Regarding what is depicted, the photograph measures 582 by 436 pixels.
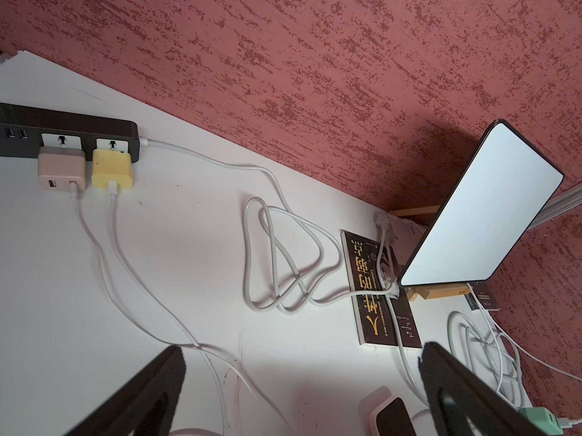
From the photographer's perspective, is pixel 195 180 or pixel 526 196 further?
pixel 526 196

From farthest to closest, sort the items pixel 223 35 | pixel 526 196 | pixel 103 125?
pixel 526 196, pixel 223 35, pixel 103 125

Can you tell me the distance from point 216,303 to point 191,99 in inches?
13.39

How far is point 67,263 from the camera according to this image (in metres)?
0.282

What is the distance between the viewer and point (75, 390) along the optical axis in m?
0.235

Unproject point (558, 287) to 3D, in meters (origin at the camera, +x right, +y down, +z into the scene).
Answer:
(0.696, 0.169, 0.604)

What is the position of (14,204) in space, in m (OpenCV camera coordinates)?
(-0.307, -0.014, 0.288)

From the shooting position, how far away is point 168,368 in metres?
0.086

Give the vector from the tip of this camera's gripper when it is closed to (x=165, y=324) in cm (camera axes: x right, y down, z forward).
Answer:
(-15.0, 6.7, 19.8)

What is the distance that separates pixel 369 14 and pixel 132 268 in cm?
45.8

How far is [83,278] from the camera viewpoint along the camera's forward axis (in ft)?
0.923

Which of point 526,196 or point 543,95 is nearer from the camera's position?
point 543,95

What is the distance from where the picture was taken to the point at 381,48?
15.02 inches

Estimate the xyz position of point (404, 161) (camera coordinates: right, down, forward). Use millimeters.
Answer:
(259, -122, 546)

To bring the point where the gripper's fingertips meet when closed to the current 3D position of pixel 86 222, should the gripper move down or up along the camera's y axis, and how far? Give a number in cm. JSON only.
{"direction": "up", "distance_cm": 4.5}

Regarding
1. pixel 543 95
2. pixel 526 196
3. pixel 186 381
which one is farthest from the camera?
pixel 526 196

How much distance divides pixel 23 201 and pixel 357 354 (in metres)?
0.479

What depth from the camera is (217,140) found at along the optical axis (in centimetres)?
49.7

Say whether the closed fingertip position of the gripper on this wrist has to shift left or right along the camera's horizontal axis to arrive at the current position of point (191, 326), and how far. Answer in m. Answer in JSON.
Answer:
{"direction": "left", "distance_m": 0.125}

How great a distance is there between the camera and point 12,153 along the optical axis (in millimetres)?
305

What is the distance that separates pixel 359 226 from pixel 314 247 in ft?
0.534

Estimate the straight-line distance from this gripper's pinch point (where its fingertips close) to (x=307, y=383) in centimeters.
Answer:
28.7

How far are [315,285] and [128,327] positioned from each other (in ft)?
0.843

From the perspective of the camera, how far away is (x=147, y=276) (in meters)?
0.312

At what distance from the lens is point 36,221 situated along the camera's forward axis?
289 mm

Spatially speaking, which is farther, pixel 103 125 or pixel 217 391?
pixel 103 125

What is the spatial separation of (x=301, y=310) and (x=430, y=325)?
320 millimetres
